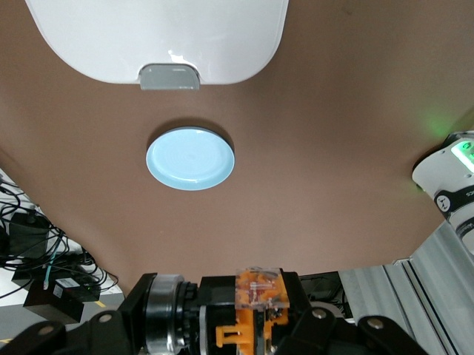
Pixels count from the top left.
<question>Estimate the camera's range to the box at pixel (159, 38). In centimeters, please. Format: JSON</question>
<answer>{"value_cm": 28.6}</answer>
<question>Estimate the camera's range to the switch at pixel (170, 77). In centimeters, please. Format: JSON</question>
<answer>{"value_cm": 31.4}</answer>
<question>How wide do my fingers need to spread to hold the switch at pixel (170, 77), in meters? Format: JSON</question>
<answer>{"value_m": 0.027}</answer>
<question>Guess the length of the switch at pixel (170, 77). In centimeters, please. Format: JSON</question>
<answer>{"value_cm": 6.3}</answer>
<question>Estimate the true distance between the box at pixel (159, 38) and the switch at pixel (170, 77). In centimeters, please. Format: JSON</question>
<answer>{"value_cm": 4.1}</answer>
